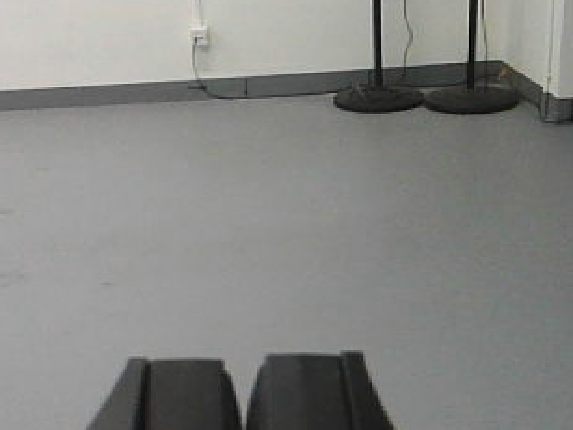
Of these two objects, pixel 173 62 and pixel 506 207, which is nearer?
pixel 506 207

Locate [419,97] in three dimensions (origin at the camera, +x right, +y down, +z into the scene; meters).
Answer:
(0.563, -0.500, 3.922)

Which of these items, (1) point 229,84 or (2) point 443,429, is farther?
(1) point 229,84

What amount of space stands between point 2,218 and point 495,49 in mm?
2333

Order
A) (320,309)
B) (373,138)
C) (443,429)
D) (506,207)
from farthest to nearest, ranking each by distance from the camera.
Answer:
(373,138) → (506,207) → (320,309) → (443,429)

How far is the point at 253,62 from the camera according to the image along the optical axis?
415.3cm

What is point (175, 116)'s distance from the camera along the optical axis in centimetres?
393.2

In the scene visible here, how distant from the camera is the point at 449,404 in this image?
5.810 feet

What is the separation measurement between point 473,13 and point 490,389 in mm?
2304

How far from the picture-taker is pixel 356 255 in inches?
96.34

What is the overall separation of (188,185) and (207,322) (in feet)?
3.36

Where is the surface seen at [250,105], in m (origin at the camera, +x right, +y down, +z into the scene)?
(-0.162, -0.488, 4.045)

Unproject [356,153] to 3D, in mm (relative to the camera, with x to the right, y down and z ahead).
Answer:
(249, -222, 3304)

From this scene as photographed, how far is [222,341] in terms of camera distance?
6.687 feet

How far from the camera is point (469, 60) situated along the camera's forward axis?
151.64 inches

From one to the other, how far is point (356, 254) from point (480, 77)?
1970 mm

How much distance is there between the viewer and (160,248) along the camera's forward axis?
8.357ft

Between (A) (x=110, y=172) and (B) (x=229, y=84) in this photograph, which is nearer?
(A) (x=110, y=172)

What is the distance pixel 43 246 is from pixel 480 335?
49.90 inches

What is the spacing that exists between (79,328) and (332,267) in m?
0.67

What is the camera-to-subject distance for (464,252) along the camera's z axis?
2.44 meters

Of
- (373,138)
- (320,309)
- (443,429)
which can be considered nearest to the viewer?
(443,429)

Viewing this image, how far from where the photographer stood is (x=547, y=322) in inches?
81.30
